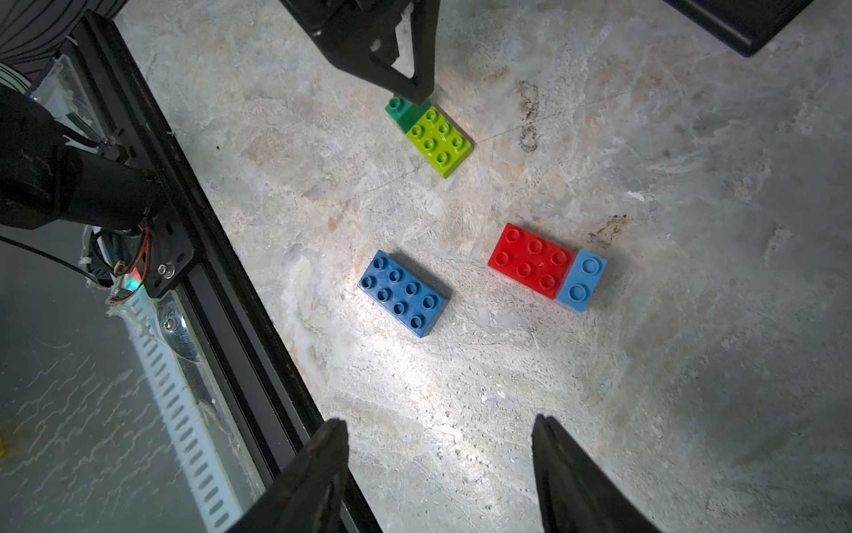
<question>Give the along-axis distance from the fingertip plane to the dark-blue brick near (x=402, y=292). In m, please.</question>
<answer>0.121 meters.</answer>
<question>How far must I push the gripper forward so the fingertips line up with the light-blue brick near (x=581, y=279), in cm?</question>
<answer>8.6 centimeters.</answer>
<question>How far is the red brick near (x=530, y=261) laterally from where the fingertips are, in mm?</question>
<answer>Right 62 millimeters.</answer>
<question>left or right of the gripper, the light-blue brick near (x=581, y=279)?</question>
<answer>Right.</answer>
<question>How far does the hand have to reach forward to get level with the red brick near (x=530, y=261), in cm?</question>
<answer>11.3 centimeters.</answer>
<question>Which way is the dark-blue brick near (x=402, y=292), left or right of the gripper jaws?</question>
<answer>Left.</answer>
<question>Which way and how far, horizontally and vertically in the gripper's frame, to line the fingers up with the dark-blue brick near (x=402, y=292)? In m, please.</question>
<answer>Left 0.023 meters; down 0.026 meters.</answer>
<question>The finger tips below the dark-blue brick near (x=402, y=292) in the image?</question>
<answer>Yes.</answer>
